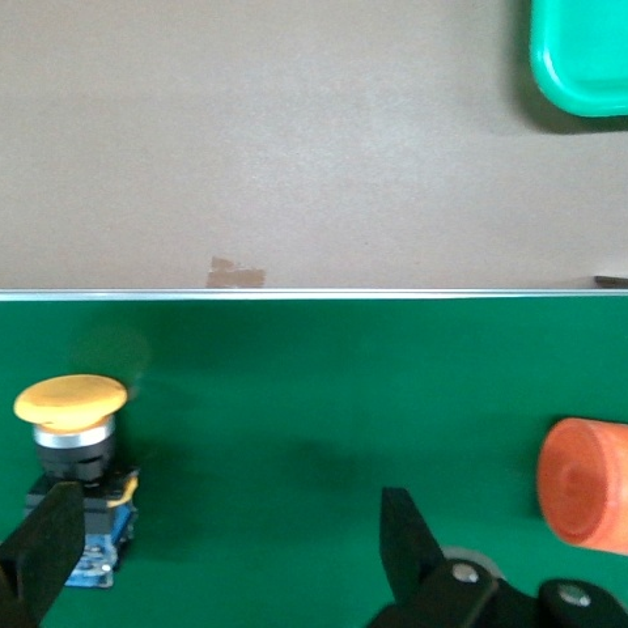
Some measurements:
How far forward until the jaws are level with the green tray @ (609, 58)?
9.9 centimeters in the pointing direction.
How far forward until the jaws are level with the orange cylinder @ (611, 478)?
1.2 centimeters in the pointing direction.
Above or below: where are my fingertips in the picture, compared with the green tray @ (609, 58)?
In the picture, the fingertips are below the green tray @ (609, 58).
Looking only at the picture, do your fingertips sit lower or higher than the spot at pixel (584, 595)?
The fingertips are higher in the picture.
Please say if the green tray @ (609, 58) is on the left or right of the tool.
From what I can see, right.
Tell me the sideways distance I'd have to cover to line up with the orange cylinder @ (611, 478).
Roughly 13.1 centimeters to the right.
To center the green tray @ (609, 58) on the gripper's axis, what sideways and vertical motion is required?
Move the gripper 17.6 centimeters to the right and 17.5 centimeters up.
